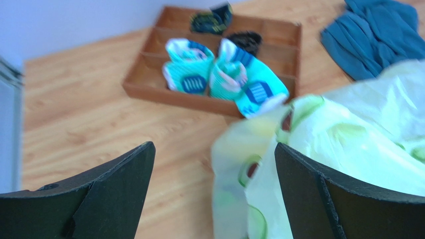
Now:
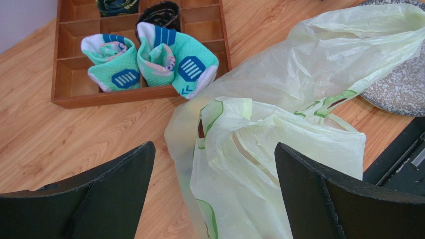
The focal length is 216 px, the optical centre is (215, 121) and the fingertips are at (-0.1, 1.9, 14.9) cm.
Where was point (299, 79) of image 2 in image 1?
[399, 110]
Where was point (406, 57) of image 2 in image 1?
out of view
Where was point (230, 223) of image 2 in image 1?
out of view
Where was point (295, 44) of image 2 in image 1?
[399, 75]
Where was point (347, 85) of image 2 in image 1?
out of view
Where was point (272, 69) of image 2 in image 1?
[364, 98]
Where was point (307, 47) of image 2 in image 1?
[420, 77]
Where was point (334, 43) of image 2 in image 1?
out of view
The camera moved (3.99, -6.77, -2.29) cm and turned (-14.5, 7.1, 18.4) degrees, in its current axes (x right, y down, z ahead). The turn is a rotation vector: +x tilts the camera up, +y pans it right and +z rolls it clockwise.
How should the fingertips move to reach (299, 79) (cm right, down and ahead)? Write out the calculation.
Same point in image 1: (399, 110)
Lens distortion: small
With the camera's turn undone = (399, 110) rotated by (14.5, -7.1, -18.4) degrees = (348, 4)
Shift in y = 4 - 79 = -75 px
Pixels from centre = 4 - 121 = -117 px
Depth = (focal length * move down - pixels from centre * move ahead) / shift = (216 * (-6.77) - (-117) * (-2.29)) / (-75) = (-1462.32 - 267.93) / (-75) = -1730.25 / (-75) = 23.1 cm
Right of the camera = (x - centre x) * depth / focal length = (299 - 215) * 23.1 / 216 = 9.0 cm
Down from the camera = (y - centre y) * depth / focal length = (79 - 121) * 23.1 / 216 = -4.5 cm
Offset = (right, down, depth) - fingertips = (9.0, -4.5, 23.1) - (-0.1, 1.9, 14.9) = (9.1, -6.4, 8.2) cm
Would the fingertips close on that exact spot? no
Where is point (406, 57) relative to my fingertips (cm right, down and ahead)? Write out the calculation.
Same point in image 1: out of view, so can't triangulate
Depth by eye ~ 19.3 cm
Right of the camera ~ 17.3 cm
Down from the camera ~ -5.8 cm
Offset = (right, down, depth) - fingertips = (17.3, -5.8, 19.3) - (-0.1, 1.9, 14.9) = (17.4, -7.7, 4.4) cm
Would the fingertips close on that exact spot? no
